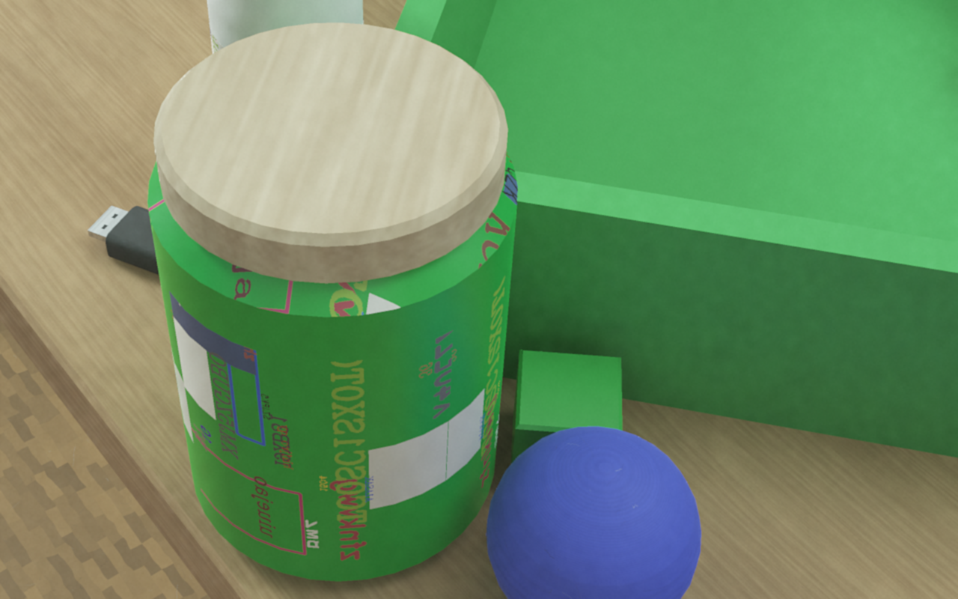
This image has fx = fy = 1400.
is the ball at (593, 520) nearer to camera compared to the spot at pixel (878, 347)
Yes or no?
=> Yes.
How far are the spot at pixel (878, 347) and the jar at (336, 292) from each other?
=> 177 millimetres.
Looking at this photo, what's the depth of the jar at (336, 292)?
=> 311 millimetres.
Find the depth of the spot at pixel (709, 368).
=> 427 millimetres.
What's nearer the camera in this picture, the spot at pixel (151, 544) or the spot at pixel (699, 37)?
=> The spot at pixel (699, 37).
